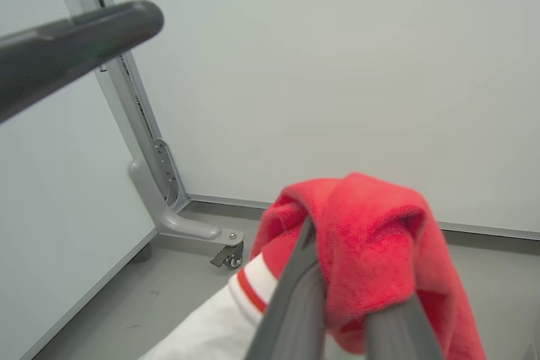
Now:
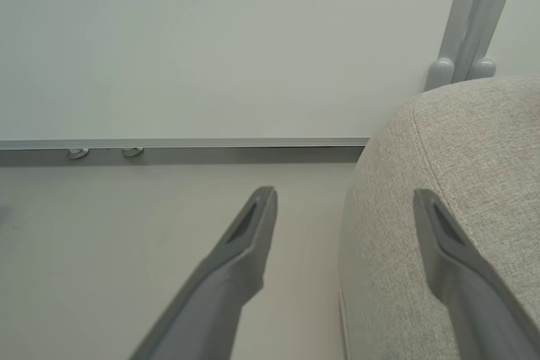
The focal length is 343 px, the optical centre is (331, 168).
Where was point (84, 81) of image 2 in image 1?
[323, 167]
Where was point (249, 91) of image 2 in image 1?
[444, 184]
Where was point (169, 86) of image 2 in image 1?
[382, 175]
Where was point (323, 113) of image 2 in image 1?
[507, 207]
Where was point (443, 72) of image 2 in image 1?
out of view
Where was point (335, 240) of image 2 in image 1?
[515, 326]
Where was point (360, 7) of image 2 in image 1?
out of view
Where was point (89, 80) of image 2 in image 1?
[327, 166]
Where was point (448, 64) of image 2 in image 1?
out of view
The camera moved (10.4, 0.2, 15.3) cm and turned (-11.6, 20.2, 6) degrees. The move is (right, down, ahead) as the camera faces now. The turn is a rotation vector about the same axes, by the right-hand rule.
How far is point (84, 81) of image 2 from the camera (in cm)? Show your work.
Same point in image 1: (323, 167)
Lens distortion: too large to triangulate
Estimated depth ≈ 51.5 cm
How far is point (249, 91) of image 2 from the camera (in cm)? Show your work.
Same point in image 1: (444, 184)
Lens distortion: small
Without the rotation = (444, 184) rotated by (11.6, -20.2, -6) degrees = (317, 109)
Shift in x = 317 - 249 = 68 px
Pixels from centre = 317 - 331 = -14 px
Depth = (focal length * move right - pixels from centre * move ahead) / shift = (343 * 10.4 - (-14) * 15.3) / 68 = (3567.2 - (-214.2)) / 68 = 3781.4 / 68 = 55.6 cm
